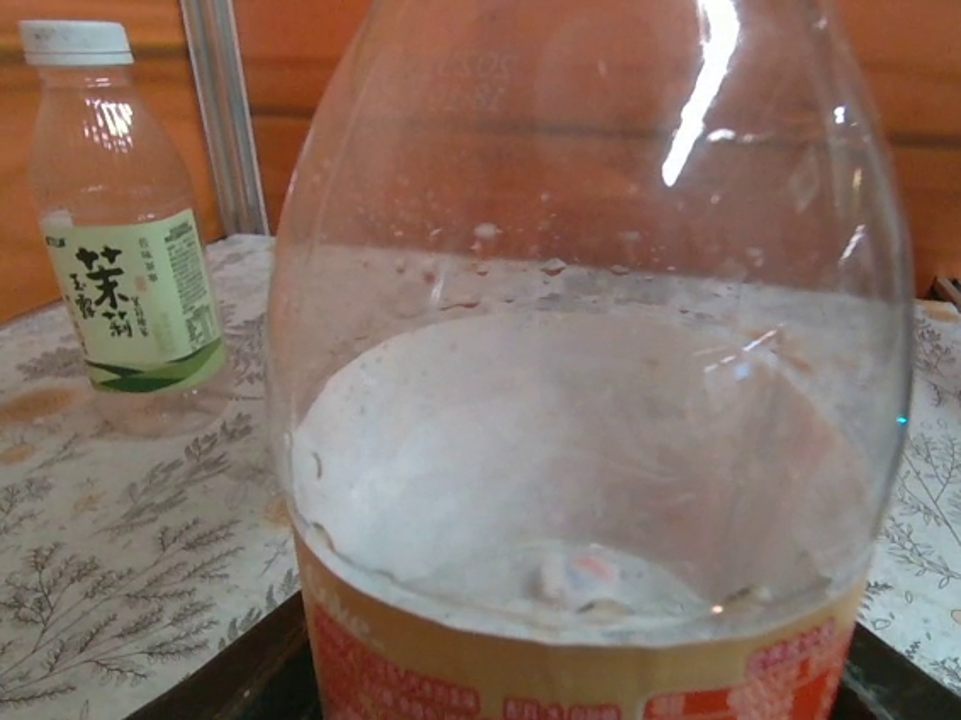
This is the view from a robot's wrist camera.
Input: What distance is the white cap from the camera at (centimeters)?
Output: Around 28.1 cm
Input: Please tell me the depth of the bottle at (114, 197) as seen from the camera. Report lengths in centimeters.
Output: Around 30.4 cm
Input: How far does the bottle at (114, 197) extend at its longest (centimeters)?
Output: Around 20.1 cm
